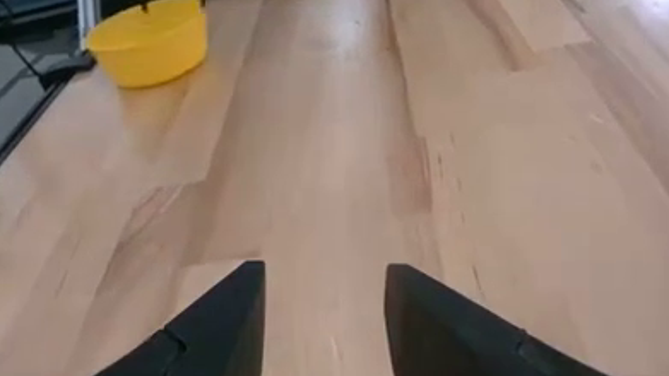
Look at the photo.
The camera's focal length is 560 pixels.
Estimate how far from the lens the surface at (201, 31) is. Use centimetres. 52.6 cm
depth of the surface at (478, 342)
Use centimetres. 7.4 cm
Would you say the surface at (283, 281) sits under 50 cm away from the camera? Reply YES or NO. YES
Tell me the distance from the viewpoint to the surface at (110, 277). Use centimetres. 30.5 cm
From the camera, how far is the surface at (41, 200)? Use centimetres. 38.5 cm
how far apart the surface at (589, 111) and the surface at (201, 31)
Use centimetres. 34.9 cm
